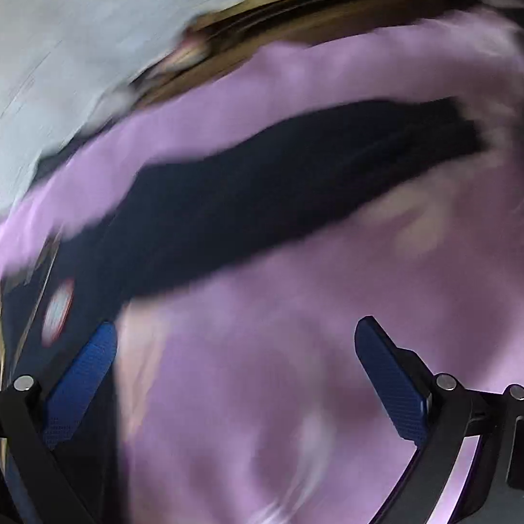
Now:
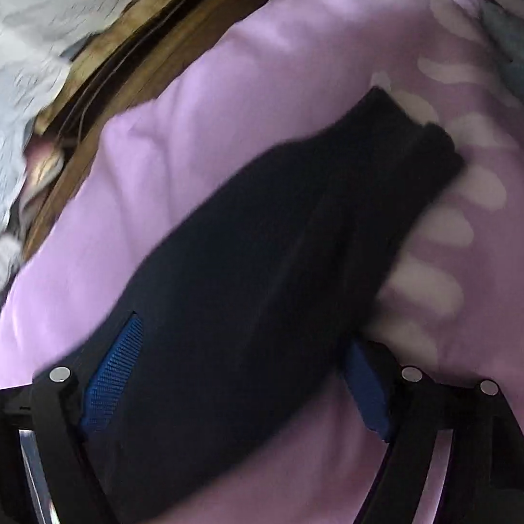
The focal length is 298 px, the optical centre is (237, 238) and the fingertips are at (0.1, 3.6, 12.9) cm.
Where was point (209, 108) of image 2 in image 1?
[355, 65]
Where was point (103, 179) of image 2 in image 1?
[258, 75]
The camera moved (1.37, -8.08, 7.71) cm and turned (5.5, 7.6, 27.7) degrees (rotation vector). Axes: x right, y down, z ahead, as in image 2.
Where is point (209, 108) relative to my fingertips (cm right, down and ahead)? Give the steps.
In image 1: (355, 65)
Lens distortion: too large to triangulate
Depth by eye ≈ 16.3 cm
Right of the camera ≈ -1.7 cm
Down from the camera ≈ -7.7 cm
From the fingertips = (right, down, depth) − fingertips = (-1.7, -7.7, 16.3) − (0.1, 3.6, 12.9) = (-1.8, -11.3, 3.4) cm
Would the fingertips close on that exact spot? no
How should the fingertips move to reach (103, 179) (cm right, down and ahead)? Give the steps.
In image 1: (258, 75)
Lens distortion: too large to triangulate
Depth by eye ≈ 21.1 cm
Right of the camera ≈ -10.4 cm
Down from the camera ≈ -4.6 cm
From the fingertips = (right, down, depth) − fingertips = (-10.4, -4.6, 21.1) − (0.1, 3.6, 12.9) = (-10.5, -8.2, 8.2) cm
Would the fingertips close on that exact spot? no
